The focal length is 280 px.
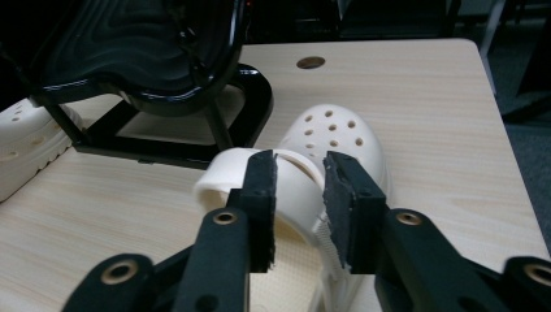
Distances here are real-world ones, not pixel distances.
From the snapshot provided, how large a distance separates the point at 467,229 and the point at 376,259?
0.652ft

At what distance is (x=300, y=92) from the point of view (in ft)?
1.373

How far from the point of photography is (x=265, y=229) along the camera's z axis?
7.7 cm

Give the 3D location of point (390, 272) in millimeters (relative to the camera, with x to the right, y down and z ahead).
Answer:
(29, 29, 70)

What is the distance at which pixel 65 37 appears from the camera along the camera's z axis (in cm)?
35.5

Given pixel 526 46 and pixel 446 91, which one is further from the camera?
pixel 526 46

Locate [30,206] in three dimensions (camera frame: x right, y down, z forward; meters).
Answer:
(-0.292, 0.059, 0.335)

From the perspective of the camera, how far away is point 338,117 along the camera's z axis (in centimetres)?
24.6

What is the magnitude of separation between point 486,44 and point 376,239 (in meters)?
1.845

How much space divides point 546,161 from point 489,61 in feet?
2.507

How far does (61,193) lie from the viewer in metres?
0.344

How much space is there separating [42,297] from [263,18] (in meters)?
2.068

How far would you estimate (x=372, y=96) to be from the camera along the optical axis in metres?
0.380

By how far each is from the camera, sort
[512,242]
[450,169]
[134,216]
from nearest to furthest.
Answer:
[512,242], [450,169], [134,216]

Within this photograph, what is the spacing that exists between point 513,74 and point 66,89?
178.4 cm

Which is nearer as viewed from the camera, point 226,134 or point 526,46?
point 226,134

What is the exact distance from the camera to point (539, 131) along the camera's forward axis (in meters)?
1.061

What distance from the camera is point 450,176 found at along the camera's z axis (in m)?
0.266

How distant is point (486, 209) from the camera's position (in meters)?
0.235

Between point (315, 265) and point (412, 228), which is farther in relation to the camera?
point (315, 265)

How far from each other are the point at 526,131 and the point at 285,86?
3.754ft

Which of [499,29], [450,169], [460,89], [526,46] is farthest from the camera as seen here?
[499,29]

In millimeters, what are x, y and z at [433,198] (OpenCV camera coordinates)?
(143, 37, 252)
